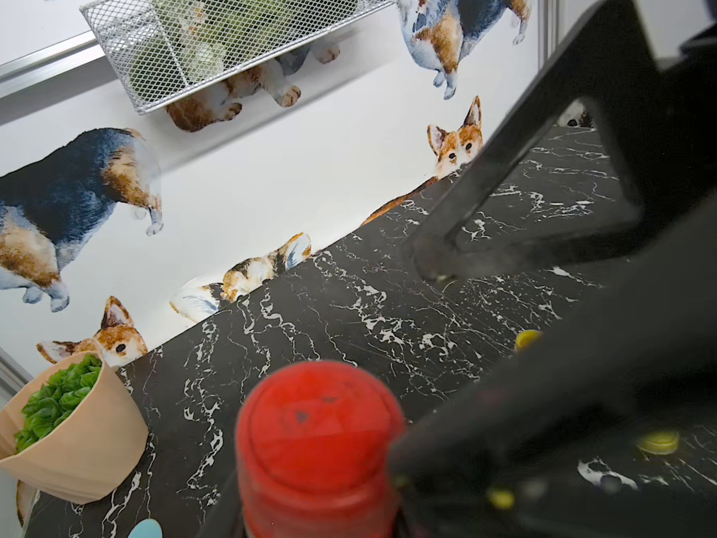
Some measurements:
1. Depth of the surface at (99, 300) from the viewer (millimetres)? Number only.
562
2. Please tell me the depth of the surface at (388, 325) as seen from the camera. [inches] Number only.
19.2
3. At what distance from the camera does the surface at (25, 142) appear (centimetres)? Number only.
44.6
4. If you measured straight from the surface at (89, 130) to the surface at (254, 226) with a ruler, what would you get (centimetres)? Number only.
28.6
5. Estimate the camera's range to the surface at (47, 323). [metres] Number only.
0.528
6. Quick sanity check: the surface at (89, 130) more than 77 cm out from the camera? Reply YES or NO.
NO
